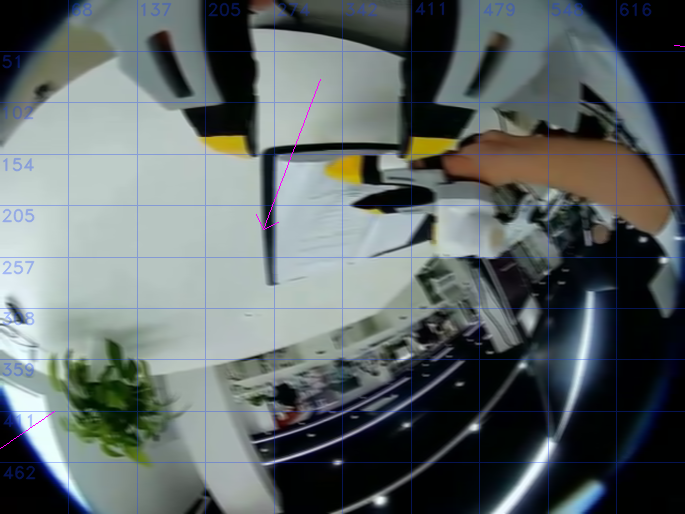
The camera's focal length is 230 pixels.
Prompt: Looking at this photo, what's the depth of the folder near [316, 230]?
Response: around 0.371 metres

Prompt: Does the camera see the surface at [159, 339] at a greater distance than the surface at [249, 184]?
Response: yes

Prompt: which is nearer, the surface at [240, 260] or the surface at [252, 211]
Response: the surface at [252, 211]

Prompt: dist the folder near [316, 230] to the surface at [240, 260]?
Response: around 0.140 metres

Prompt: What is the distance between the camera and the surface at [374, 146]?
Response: around 0.281 metres

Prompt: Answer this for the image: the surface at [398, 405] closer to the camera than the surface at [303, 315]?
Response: no

